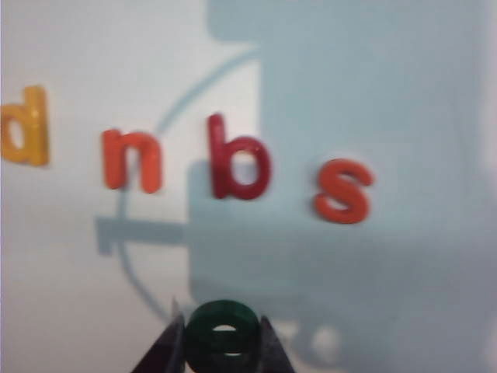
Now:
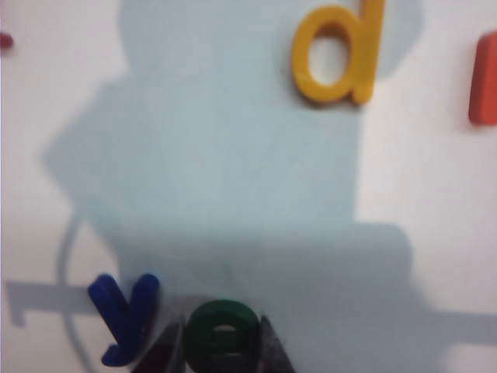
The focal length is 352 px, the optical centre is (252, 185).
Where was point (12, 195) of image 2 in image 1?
out of view
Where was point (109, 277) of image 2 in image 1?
out of view
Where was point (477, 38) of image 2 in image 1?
[108, 128]
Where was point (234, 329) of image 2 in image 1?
moved
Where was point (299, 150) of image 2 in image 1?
[15, 188]
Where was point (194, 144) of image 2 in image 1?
out of view
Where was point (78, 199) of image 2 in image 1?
out of view
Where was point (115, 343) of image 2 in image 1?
out of view
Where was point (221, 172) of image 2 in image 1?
out of view
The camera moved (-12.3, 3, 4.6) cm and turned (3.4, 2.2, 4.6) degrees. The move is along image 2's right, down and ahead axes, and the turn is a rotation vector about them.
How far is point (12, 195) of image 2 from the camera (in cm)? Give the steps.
In image 1: out of view, so can't triangulate
Depth: about 11.8 cm
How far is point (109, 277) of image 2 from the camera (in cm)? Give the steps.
In image 1: out of view, so can't triangulate
Depth: about 12.1 cm
